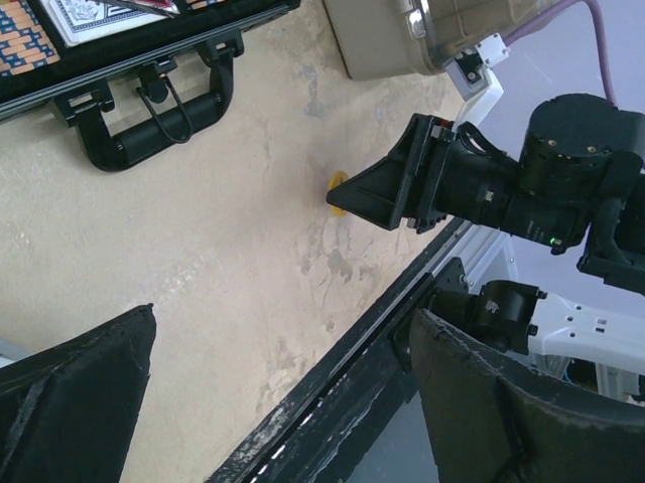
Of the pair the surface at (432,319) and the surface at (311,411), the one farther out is the surface at (311,411).
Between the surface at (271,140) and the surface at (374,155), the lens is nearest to the surface at (271,140).
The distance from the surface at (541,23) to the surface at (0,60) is 39.4 centimetres.
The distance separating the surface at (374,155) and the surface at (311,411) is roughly 31.1 centimetres.
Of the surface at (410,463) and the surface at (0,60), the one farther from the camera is the surface at (410,463).
